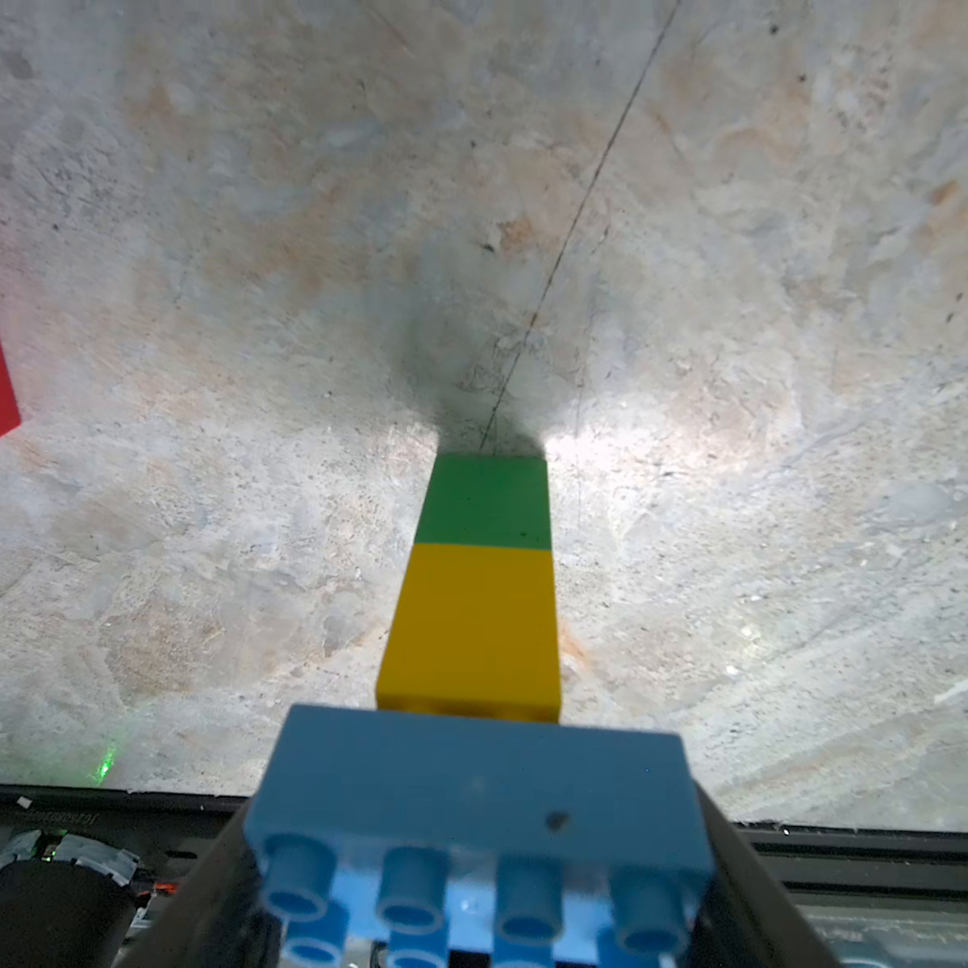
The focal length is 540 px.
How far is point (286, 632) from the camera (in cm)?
19.1
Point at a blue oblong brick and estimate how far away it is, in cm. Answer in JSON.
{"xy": [477, 780], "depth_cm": 7.6}
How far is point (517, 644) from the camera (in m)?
0.097
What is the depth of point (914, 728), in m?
0.201
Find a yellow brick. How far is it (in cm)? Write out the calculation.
Location: (469, 628)
Edges: (393, 626), (556, 636)
Apparent size = √((556 − 393)² + (636 − 626)²) = 163 px
True size ≈ 3.0 cm
Distance = focal length × true size / apparent size = 540 × 3.0 / 163 = 9.9 cm
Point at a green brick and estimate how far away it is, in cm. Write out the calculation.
Location: (486, 502)
Edges: (425, 497), (548, 504)
Apparent size = √((548 − 425)² + (504 − 497)²) = 123 px
True size ≈ 3.0 cm
Distance = focal length × true size / apparent size = 540 × 3.0 / 123 = 13.2 cm
